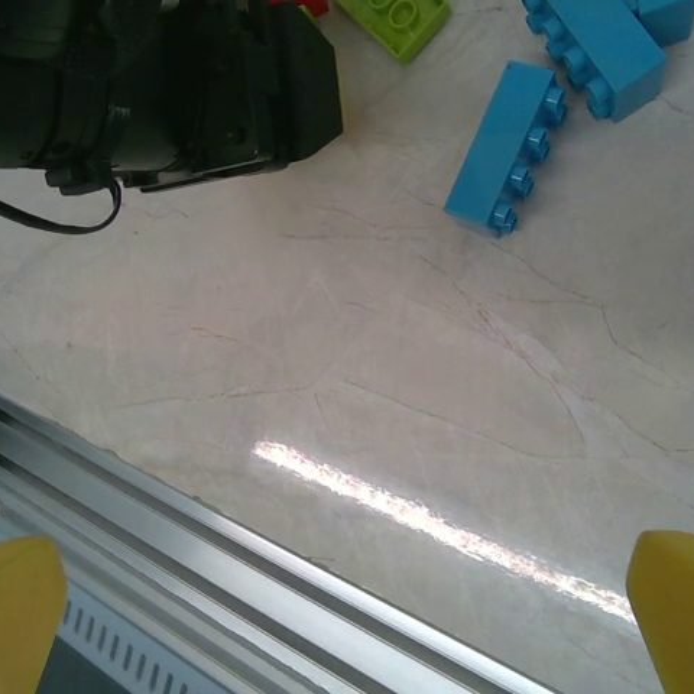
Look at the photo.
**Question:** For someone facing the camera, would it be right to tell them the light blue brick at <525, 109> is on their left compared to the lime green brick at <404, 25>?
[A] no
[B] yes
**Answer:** B

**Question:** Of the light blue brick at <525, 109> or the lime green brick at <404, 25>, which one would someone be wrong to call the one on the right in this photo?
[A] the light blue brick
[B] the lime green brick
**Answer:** B

